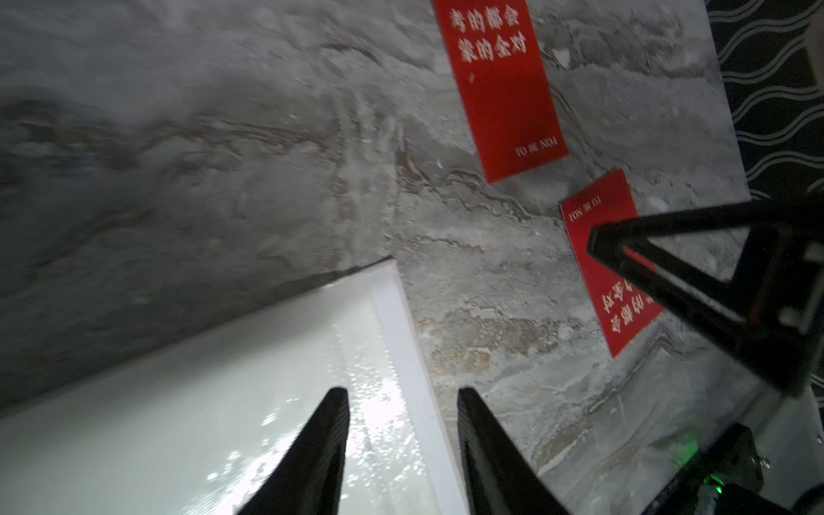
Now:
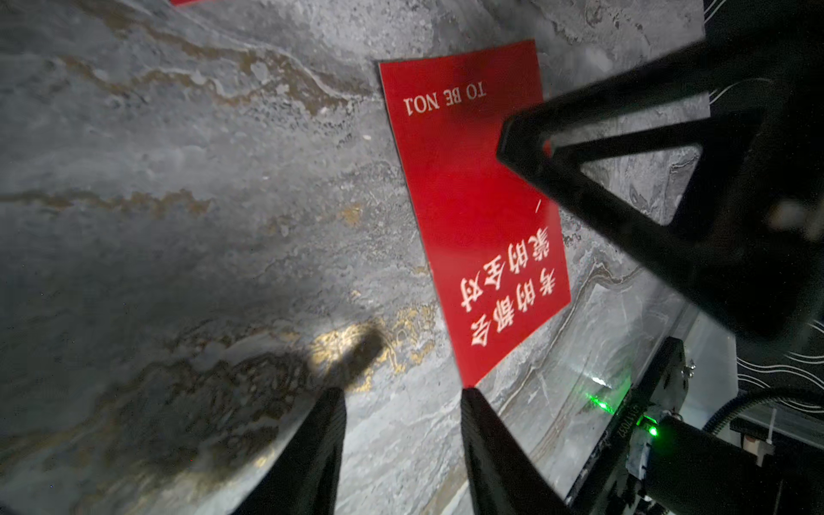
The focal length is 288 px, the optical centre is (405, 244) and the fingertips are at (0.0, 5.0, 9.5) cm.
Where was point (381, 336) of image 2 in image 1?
[534, 331]
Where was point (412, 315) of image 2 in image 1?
[546, 325]
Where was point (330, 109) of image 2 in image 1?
[526, 221]
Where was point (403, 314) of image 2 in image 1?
[542, 324]
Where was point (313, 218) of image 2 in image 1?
[514, 264]
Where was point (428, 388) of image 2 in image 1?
[552, 370]
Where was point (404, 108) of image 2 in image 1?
[569, 218]
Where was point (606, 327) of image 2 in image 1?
[671, 385]
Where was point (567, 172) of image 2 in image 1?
[644, 270]
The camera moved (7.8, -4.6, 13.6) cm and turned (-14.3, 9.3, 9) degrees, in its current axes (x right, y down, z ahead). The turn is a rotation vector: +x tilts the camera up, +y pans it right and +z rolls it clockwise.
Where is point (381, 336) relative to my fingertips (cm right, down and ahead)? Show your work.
Match in image 1: (534, 331)
Lens distortion: small
Without the rotation = (534, 331) rotated by (14.3, -9.3, -9) degrees = (483, 238)
Disparity in x = 483 - 381 = 102 px
Pixels from centre = 483 - 405 = 78 px
Depth = (focal length * move right - pixels from centre * move ahead) / disparity = (288 * 7.8 - 78 * 13.6) / 102 = (2246.4 - 1060.8) / 102 = 1185.6 / 102 = 11.6 cm
Right of the camera ~ -1.0 cm
Down from the camera ~ 3.5 cm
From the fingertips = (right, down, depth) - fingertips = (-1.0, 3.5, 11.6) - (0.0, 5.0, 9.5) = (-1.0, -1.5, 2.1) cm
Would closing now pinch that exact spot? no
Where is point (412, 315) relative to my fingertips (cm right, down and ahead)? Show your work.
Match in image 1: (546, 325)
Lens distortion: small
Without the rotation = (546, 325) rotated by (14.3, -9.3, -9) degrees = (493, 231)
Disparity in y = 231 - 315 = -84 px
Pixels from centre = 231 - 244 = -13 px
Depth = (focal length * move down - pixels from centre * move ahead) / disparity = (288 * (-4.6) - (-13) * 13.6) / (-84) = (-1324.8 - (-176.8)) / (-84) = -1148 / (-84) = 13.7 cm
Right of the camera ~ 0.3 cm
Down from the camera ~ 3.1 cm
From the fingertips = (right, down, depth) - fingertips = (0.3, 3.1, 13.7) - (0.0, 5.0, 9.5) = (0.3, -1.9, 4.2) cm
Would closing now pinch that exact spot? no
